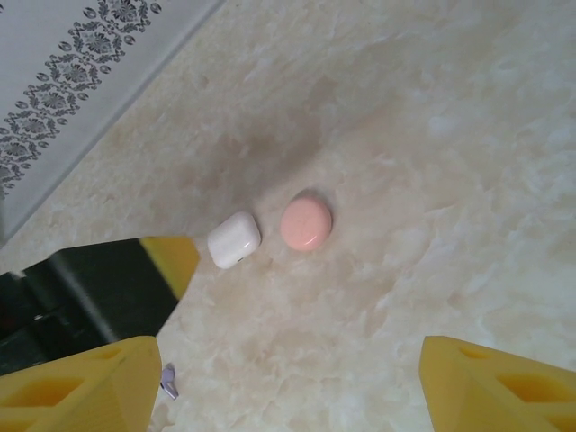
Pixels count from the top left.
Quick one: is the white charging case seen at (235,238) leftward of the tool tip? Yes
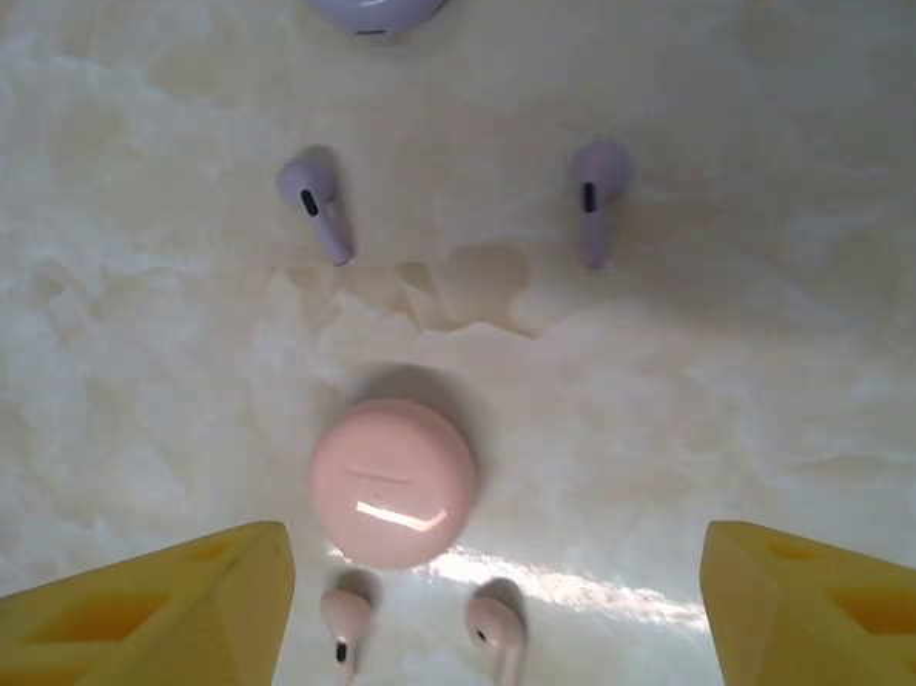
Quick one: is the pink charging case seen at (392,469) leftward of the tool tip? Yes
